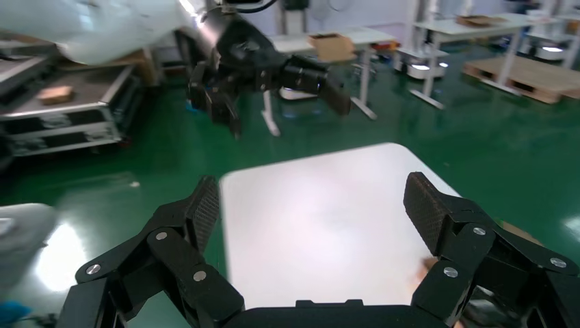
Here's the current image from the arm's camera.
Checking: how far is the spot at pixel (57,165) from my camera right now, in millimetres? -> 2365 mm
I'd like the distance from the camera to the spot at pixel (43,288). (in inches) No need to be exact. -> 57 in
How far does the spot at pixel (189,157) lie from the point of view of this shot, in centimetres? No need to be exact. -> 238 cm
